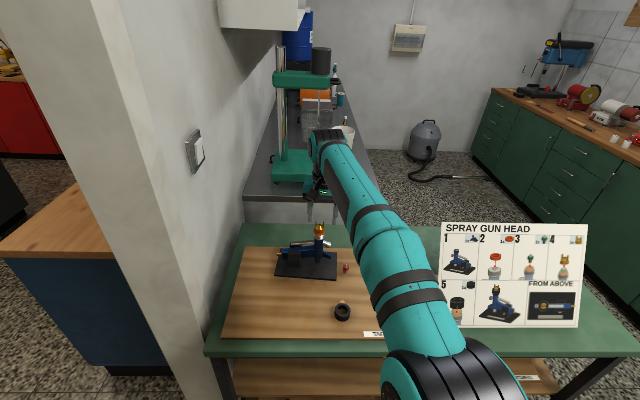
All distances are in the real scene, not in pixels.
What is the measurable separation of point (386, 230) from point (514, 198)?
3106 mm

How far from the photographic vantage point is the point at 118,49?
41.1cm

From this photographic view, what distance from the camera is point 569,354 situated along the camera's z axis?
79.2cm

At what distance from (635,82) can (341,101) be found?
236.2 centimetres

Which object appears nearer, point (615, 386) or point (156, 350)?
point (156, 350)

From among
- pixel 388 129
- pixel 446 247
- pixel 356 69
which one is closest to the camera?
pixel 446 247

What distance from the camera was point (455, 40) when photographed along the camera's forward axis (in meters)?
3.076

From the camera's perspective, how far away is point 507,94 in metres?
2.942

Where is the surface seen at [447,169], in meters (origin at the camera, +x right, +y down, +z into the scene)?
(1.488, -0.356, 3.393)

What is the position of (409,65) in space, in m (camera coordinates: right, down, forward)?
(0.987, -1.483, 3.205)

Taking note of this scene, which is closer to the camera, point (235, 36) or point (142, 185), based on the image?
point (142, 185)

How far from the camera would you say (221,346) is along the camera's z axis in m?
0.751

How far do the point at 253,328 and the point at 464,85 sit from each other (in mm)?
3563

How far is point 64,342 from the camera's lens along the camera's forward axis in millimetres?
1551

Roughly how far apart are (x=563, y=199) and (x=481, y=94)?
168.2cm

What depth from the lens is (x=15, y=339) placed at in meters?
1.552

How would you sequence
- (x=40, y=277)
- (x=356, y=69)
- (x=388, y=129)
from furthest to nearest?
(x=388, y=129) → (x=356, y=69) → (x=40, y=277)

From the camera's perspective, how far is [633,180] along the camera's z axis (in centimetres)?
177.9

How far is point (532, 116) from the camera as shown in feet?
8.506

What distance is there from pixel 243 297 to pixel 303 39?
7.484ft

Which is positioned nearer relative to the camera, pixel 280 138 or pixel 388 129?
pixel 280 138

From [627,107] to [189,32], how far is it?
297.9cm

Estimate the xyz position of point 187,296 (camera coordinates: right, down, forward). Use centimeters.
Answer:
(-31.3, 22.8, 68.6)
